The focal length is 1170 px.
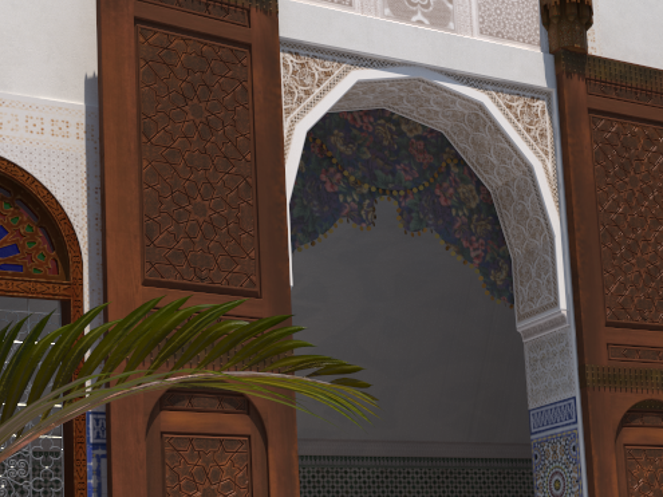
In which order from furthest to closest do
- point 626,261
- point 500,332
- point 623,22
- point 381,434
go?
point 500,332 → point 381,434 → point 623,22 → point 626,261

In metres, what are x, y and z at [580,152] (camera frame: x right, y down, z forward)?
(0.87, -0.33, 4.20)

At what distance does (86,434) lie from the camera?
3.19 metres

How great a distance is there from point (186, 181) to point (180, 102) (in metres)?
0.24

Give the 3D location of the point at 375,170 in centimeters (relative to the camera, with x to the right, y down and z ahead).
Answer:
(15, -26, 420)

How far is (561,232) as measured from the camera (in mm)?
4142

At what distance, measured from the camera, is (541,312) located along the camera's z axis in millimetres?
4139

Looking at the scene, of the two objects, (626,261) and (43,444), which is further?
(43,444)

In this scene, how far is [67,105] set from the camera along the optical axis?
3455 mm

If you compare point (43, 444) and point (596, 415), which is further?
point (43, 444)

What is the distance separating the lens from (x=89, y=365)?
2401 mm

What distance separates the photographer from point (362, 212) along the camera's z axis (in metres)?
4.14

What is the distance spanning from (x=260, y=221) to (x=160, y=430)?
2.36 feet

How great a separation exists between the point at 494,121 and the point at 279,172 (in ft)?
2.99

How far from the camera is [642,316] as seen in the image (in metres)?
4.12

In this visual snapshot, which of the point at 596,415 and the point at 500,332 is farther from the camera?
the point at 500,332

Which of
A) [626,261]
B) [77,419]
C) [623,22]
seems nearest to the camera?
[77,419]

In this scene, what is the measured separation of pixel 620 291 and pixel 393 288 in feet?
8.23

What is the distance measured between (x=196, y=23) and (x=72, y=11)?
353 millimetres

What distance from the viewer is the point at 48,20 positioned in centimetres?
351

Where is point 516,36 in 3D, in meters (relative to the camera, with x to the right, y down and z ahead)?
(0.65, -0.73, 4.29)

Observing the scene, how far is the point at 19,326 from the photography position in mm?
2428

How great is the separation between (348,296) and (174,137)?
3.01 meters
